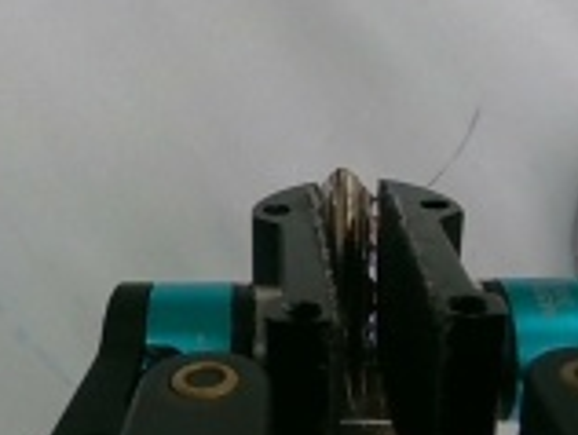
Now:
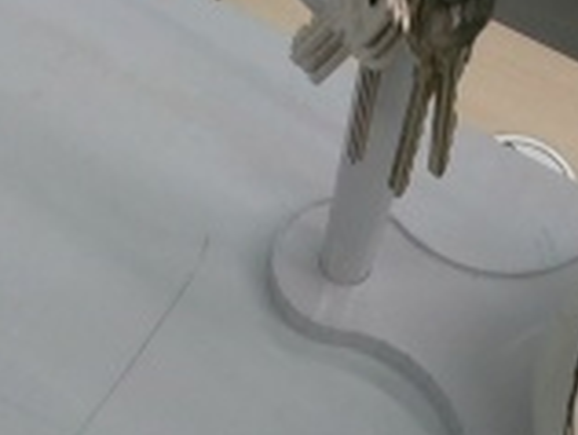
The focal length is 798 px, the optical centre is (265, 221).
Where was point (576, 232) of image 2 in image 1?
out of view
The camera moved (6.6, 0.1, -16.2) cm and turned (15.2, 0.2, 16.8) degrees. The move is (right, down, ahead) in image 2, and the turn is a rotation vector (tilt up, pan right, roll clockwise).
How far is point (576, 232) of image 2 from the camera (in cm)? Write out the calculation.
Match in image 1: out of view, so can't triangulate
Estimated depth: about 33.4 cm
